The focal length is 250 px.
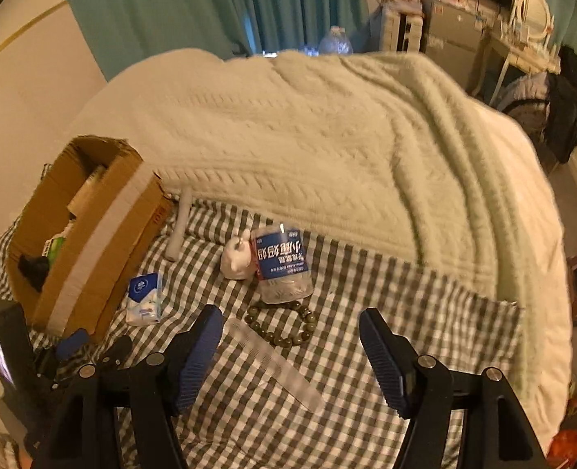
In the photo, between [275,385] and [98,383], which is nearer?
[98,383]

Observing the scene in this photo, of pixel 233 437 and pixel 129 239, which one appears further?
pixel 129 239

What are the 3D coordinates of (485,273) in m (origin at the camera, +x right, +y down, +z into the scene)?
(0.274, 0.051, 0.267)

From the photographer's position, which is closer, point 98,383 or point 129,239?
point 98,383

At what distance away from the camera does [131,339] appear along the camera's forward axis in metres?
0.26

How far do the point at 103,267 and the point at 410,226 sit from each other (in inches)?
16.61

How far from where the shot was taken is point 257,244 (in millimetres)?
277

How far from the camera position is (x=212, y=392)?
0.789ft

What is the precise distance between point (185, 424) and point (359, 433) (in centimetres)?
21.0

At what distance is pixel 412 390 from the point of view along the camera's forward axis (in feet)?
0.21

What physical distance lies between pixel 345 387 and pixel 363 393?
0.96 inches

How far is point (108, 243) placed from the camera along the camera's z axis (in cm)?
26.7

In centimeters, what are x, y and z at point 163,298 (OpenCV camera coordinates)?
(-16.9, 8.5, 30.2)

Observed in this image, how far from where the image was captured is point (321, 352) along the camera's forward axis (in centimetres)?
26.9

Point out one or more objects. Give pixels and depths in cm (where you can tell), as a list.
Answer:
- box (100, 236): 25.2 cm
- cream knitted blanket (333, 142)
- clear ruler (276, 365)
- bead bracelet (282, 324)
- water bottle (282, 264)
- pale tube (180, 226)

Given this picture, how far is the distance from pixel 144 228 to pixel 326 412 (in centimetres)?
34.5

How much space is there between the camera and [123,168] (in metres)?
0.26

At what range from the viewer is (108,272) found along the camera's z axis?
275 millimetres
